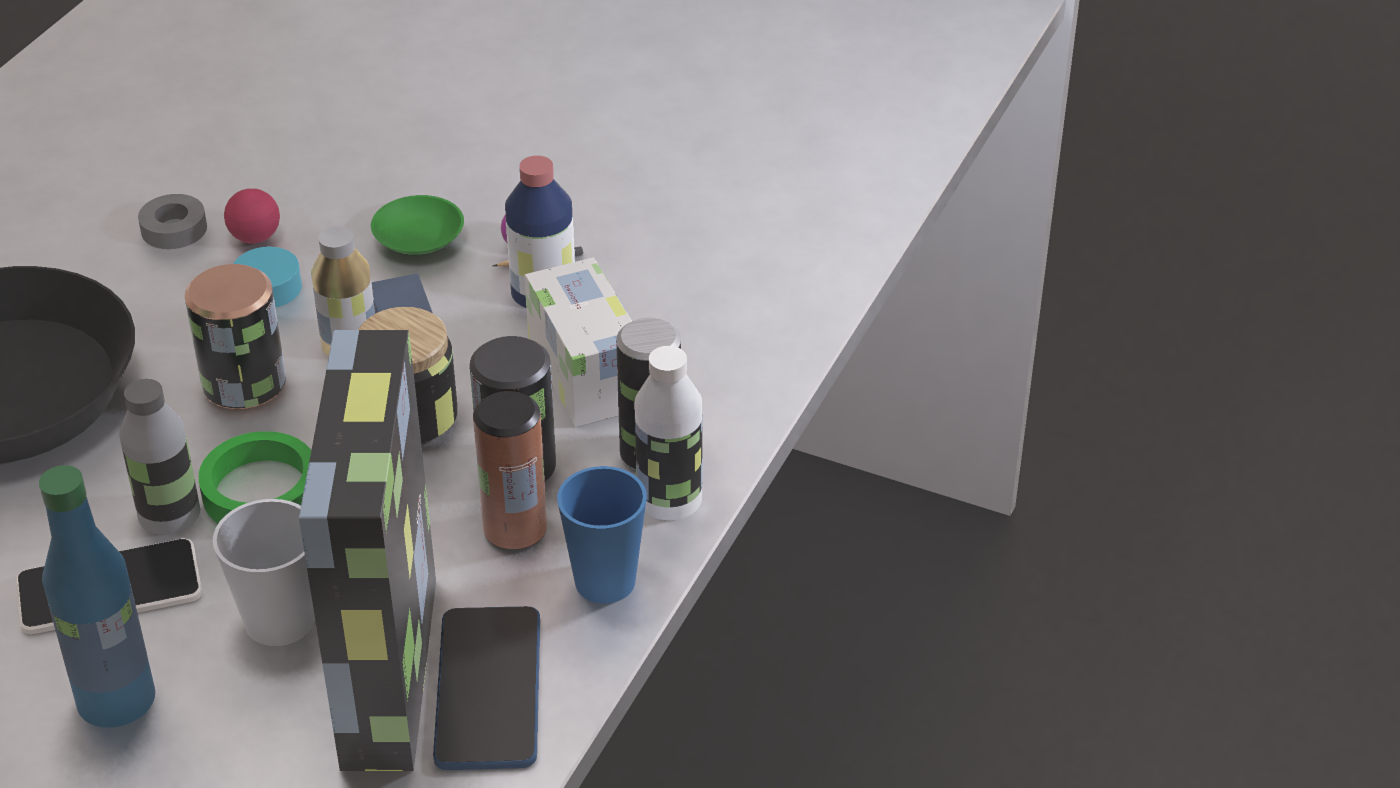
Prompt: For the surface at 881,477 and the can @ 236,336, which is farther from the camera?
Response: As for the surface at 881,477 and the can @ 236,336, the farther away is the surface at 881,477.

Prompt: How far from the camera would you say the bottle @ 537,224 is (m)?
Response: The camera sees the bottle @ 537,224 at a depth of 2.06 m.

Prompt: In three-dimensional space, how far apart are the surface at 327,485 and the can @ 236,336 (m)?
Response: The distance of the surface at 327,485 from the can @ 236,336 is about 0.43 m.

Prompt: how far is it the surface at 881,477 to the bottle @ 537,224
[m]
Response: A string stretched from the surface at 881,477 to the bottle @ 537,224 would measure 1.15 m.

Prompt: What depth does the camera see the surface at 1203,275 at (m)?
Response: From where the picture was taken, the surface at 1203,275 is about 3.43 m away.

